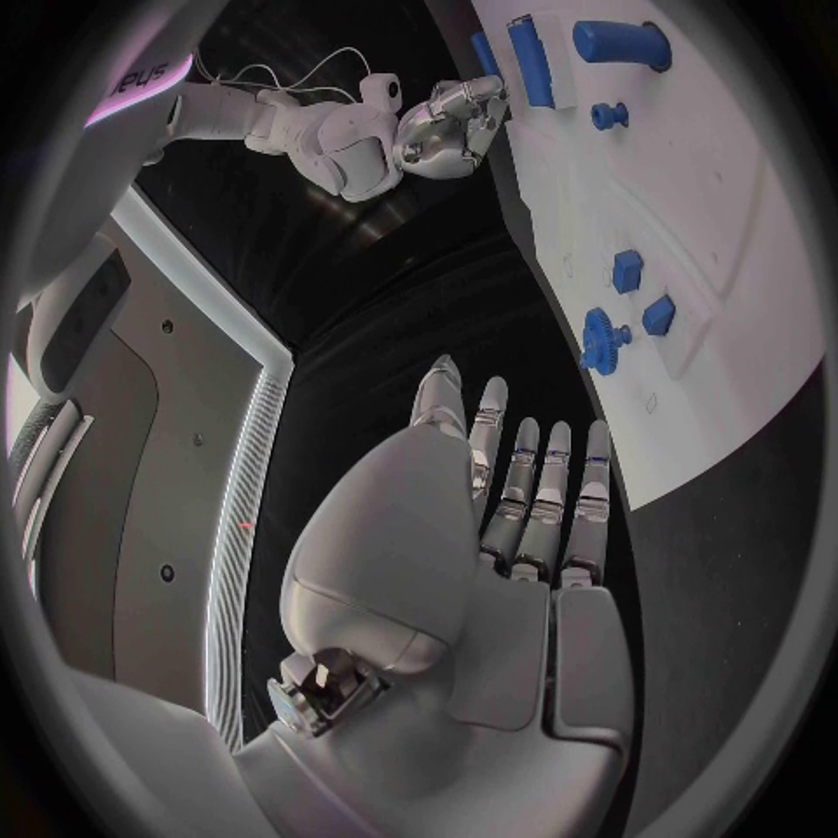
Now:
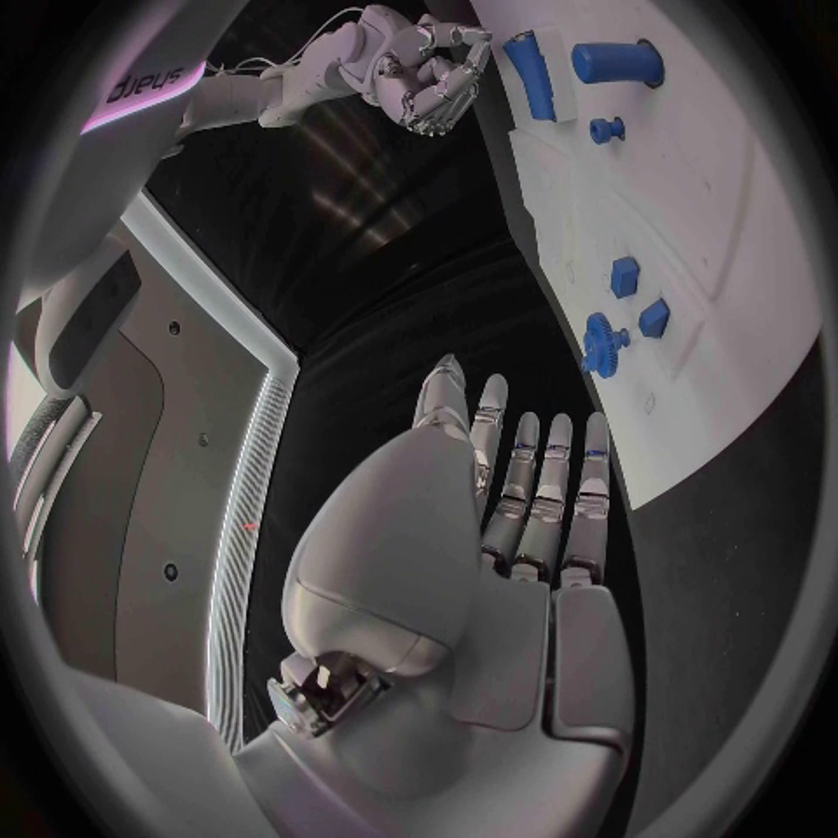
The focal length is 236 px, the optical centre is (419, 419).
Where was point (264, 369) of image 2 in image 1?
[258, 366]
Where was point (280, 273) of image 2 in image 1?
[273, 269]
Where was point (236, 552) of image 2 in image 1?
[233, 551]
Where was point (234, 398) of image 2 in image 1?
[229, 397]
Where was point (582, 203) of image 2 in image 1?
[581, 194]
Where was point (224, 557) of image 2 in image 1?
[220, 557]
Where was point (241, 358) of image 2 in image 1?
[235, 355]
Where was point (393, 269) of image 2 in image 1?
[388, 264]
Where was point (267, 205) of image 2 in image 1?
[260, 200]
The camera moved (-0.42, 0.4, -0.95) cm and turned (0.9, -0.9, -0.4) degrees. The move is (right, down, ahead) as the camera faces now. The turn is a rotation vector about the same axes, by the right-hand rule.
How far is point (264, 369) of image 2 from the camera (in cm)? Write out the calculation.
In image 1: (258, 366)
Lens distortion: too large to triangulate
Depth by eye ≈ 141.8 cm
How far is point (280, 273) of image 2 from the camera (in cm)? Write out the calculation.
In image 1: (273, 269)
Lens distortion: too large to triangulate
Depth by eye ≈ 113.7 cm
